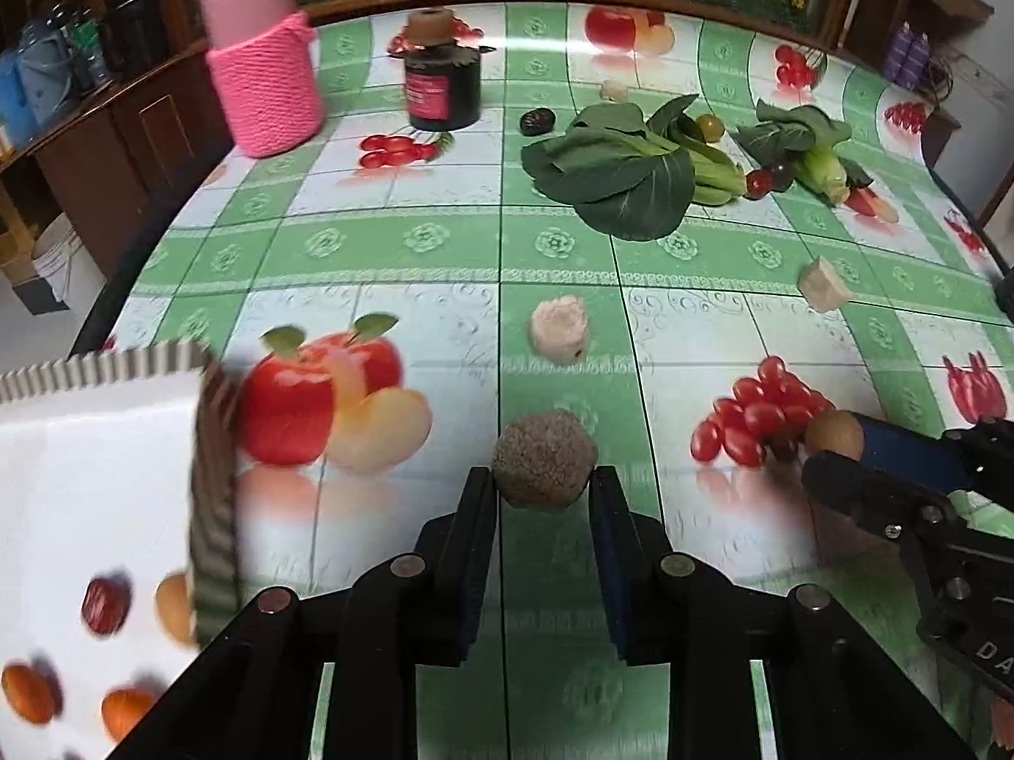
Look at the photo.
> What does the rough grey-brown ball at (541, 467) measure across?
(a) 45 mm (b) 28 mm (c) 71 mm
b
> What's the camera depth reading for the rough grey-brown ball at (541, 467)?
(a) 114 mm (b) 54 mm
a
